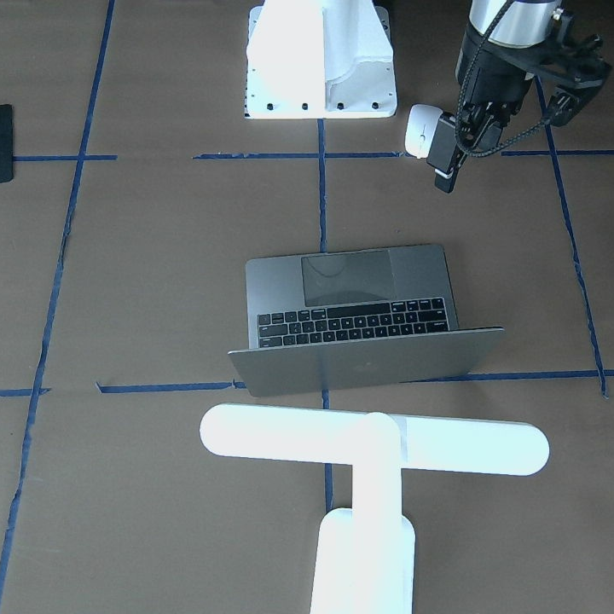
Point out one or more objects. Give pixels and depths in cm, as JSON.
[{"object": "grey open laptop", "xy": [295, 333], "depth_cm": 85.2}, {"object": "white desk lamp", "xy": [364, 560], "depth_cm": 42.2}]
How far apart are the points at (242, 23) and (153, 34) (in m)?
0.166
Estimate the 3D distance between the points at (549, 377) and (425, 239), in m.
0.283
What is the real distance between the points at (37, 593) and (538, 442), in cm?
63.2
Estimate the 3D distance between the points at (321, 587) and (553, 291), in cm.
54.2
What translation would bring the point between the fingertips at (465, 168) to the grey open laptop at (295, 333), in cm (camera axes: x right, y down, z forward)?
-21.6, 19.5, 17.6
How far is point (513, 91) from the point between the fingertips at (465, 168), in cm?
13.2
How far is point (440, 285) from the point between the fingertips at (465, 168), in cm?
25.3
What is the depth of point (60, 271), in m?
0.886
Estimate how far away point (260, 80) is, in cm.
104.4
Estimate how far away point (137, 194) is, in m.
0.949
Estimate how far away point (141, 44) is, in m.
1.079
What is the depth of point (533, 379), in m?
0.850
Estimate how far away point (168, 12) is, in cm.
111.9
